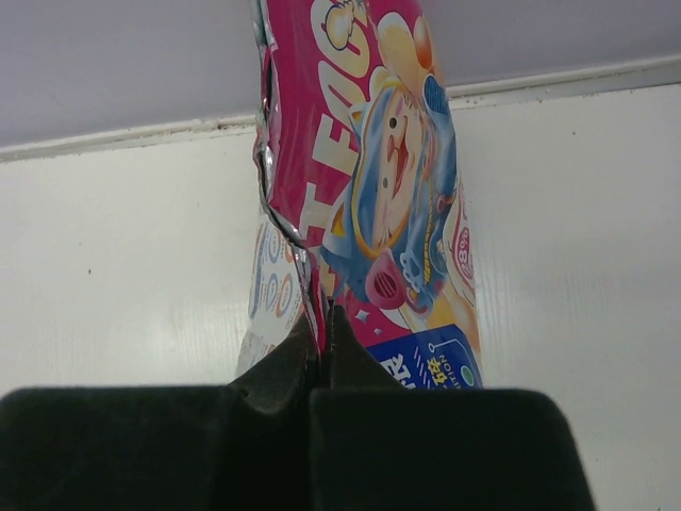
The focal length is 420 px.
The distance between the camera and pixel (483, 215) comes out to 15.6 in.
Seen from the camera, pixel (576, 327) lies at a depth of 14.7 in.
The distance between the camera and pixel (68, 295) comes out to 17.5 in.
The vector from pixel (576, 327) to pixel (68, 295) has a length of 20.1 in.
In the real scene, pixel (652, 76) and pixel (497, 167) are separated by 6.8 in, point to point.
